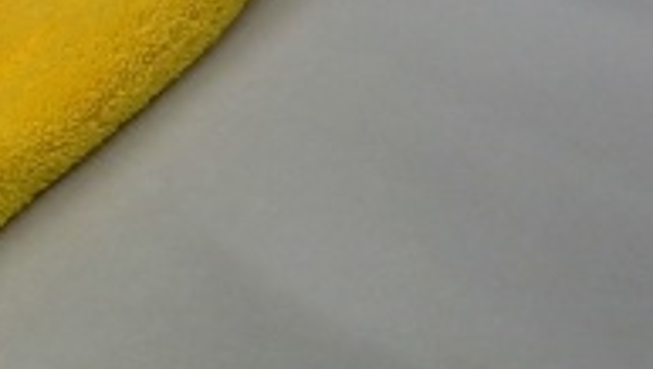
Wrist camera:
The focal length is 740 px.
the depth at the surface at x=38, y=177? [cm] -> Along the camera's viewing axis, the surface at x=38, y=177 is 16.7 cm out.
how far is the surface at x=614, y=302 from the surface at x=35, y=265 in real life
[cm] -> The 3D distance between the surface at x=35, y=265 and the surface at x=614, y=302 comes to 12.1 cm.
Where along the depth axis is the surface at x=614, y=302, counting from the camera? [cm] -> The camera sees the surface at x=614, y=302 at a depth of 14.5 cm.
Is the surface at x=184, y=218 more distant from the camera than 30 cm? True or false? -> False
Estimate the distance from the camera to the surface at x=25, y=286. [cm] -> The camera sees the surface at x=25, y=286 at a depth of 15.7 cm.
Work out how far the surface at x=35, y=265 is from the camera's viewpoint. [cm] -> The range from the camera to the surface at x=35, y=265 is 16.0 cm.
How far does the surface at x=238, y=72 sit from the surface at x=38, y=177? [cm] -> The surface at x=38, y=177 and the surface at x=238, y=72 are 5.7 cm apart.
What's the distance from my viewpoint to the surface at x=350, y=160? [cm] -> The z-distance from the camera to the surface at x=350, y=160 is 17.0 cm.
